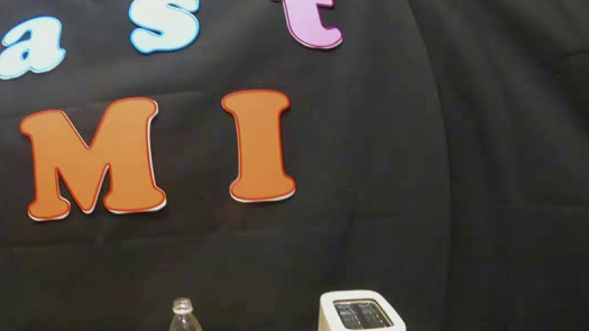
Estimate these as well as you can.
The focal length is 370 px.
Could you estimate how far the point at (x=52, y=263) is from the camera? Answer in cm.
around 68.4 cm
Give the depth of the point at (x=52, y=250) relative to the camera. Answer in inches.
around 27.1 in
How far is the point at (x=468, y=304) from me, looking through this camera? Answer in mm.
around 822 mm
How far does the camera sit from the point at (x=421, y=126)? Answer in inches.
around 37.2 in
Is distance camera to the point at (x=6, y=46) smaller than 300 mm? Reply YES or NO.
NO
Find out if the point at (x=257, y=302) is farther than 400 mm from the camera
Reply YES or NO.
YES
